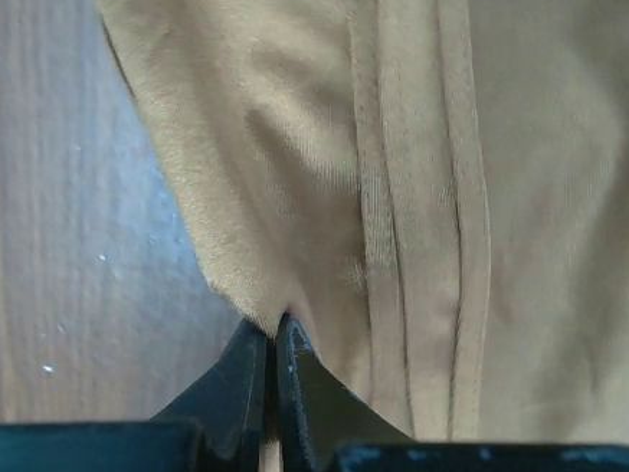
<question>Roughly how far is the surface at (301, 42) from the surface at (580, 439) in the actual scene in centimetres?</question>
<answer>Best guess: 13.9 centimetres.</answer>
<question>I want to know how far the surface at (376, 62) is from the camera. I need it in centimetres.</question>
<answer>It's about 15.4 centimetres away.</answer>
<question>What's the camera depth reading for the surface at (157, 107) in centimetres?</question>
<answer>The surface at (157, 107) sits about 14.6 centimetres away.</answer>
<question>depth check: the surface at (229, 255) beyond the surface at (120, 410)?</question>
<answer>No.</answer>
<question>In this picture, how far from the camera is the surface at (580, 439) in centimetres?</question>
<answer>Close to 3.4 centimetres.</answer>
